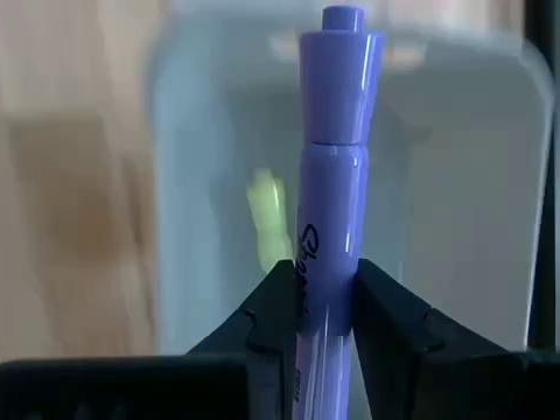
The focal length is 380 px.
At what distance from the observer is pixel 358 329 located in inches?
3.47

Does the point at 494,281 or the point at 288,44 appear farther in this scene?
the point at 288,44

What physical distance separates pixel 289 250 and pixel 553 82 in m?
0.182

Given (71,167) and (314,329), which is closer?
(314,329)

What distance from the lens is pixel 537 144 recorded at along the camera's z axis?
0.133 metres

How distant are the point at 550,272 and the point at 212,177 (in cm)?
21.2

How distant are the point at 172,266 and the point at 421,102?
140 millimetres

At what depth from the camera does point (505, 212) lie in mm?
148

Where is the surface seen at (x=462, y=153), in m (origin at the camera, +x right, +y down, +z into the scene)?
(0.082, -0.025, 0.167)

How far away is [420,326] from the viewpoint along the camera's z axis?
0.066 meters

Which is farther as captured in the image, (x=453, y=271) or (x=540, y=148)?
(x=453, y=271)

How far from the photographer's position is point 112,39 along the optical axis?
0.549 ft

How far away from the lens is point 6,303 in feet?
0.557

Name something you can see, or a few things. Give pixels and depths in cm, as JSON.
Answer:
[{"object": "bin", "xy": [459, 210], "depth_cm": 17.2}, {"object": "yellow-green pen", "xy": [266, 203], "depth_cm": 17.4}, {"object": "purple Sharpie highlighter", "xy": [329, 165], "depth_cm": 8.7}]

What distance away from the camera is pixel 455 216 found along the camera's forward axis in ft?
0.572

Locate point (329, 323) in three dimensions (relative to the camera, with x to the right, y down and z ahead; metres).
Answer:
(0.012, 0.028, 0.094)

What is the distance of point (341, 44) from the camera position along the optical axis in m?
0.081

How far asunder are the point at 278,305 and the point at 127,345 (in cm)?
13.9
